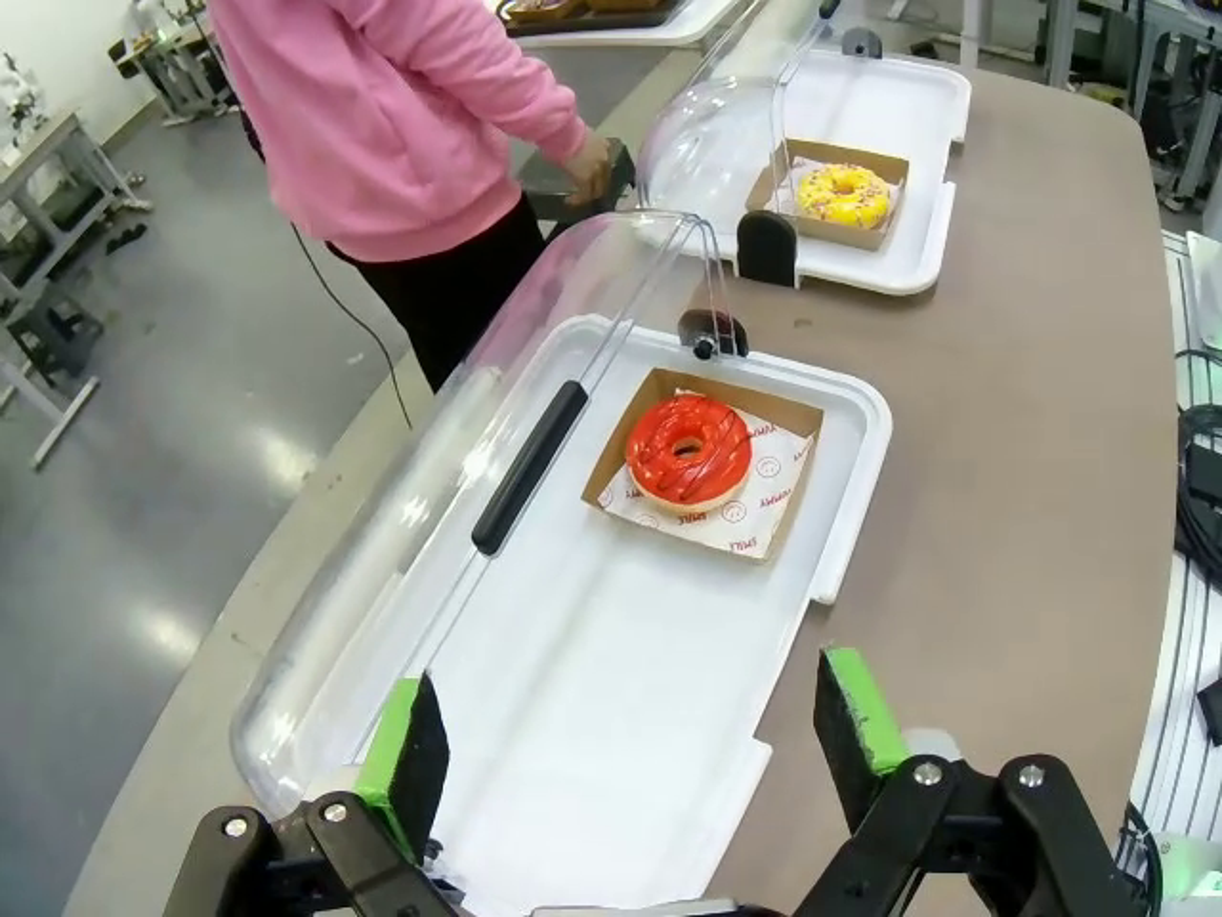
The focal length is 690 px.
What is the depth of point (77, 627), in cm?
176.3
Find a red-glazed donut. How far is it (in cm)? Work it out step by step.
Position in the image: (690, 447)
Endpoints: (648, 495), (732, 411)
Size in the image = √((732 − 648)² + (495 − 411)²) = 119 px
True size ≈ 8.9 cm
Distance from the camera = focal length × true size / size in the image = 690 × 8.9 / 119 = 51.6 cm
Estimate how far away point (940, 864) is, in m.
0.086
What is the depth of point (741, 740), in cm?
39.7
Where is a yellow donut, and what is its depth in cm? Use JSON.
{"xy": [846, 195], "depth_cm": 60.8}
